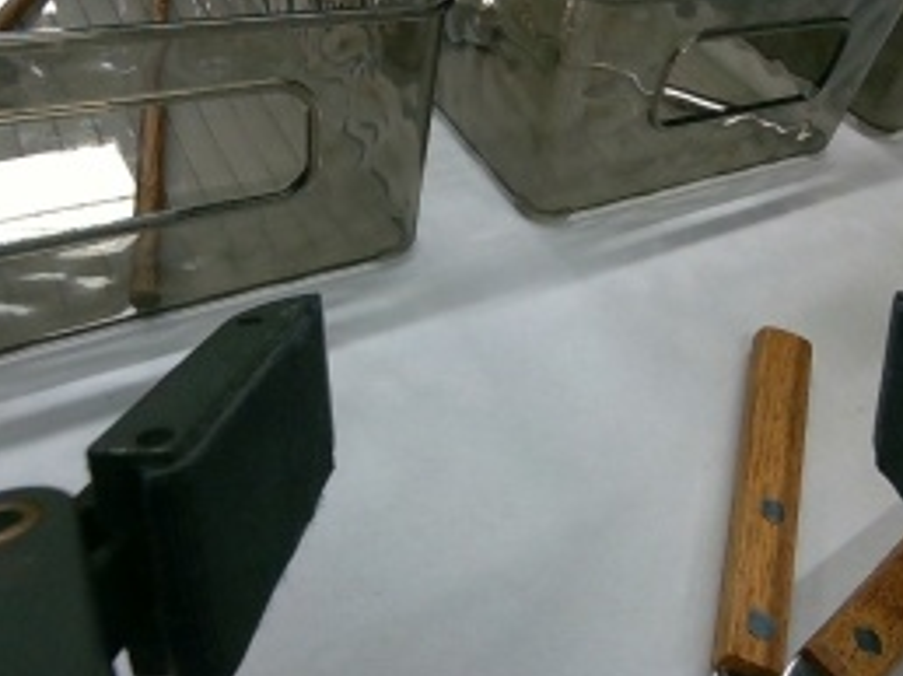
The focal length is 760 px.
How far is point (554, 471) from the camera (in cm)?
17.9
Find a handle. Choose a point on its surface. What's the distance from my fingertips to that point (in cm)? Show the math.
Where the fingertips would meet: at (610, 334), depth: about 11.4 cm
Handle: at (750, 653), depth: about 14.6 cm
Ahead = object depth - fingertip depth = 14.6 - 11.4 = 3.2 cm
Right of the fingertips: about 3.0 cm
Down from the fingertips: about 6.4 cm
Distance = sqrt(ahead^2 + right^2 + down^2) = sqrt(3.2^2 + 3.0^2 + 6.4^2) = 7.8 cm
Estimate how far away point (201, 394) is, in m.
0.07
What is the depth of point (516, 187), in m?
0.24
